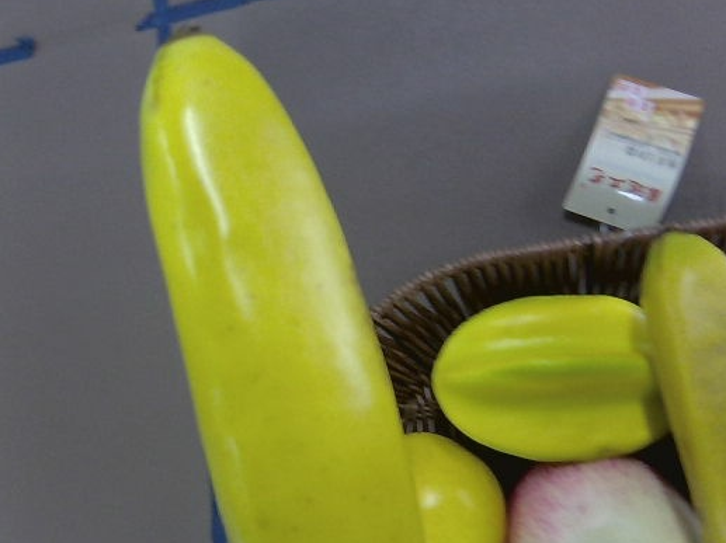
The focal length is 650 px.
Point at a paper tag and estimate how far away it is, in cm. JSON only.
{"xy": [638, 148], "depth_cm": 31.4}
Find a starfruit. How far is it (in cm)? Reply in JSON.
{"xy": [541, 378], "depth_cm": 26.2}
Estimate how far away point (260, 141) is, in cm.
13.5
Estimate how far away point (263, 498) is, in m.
0.13
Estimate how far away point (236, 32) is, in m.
0.37
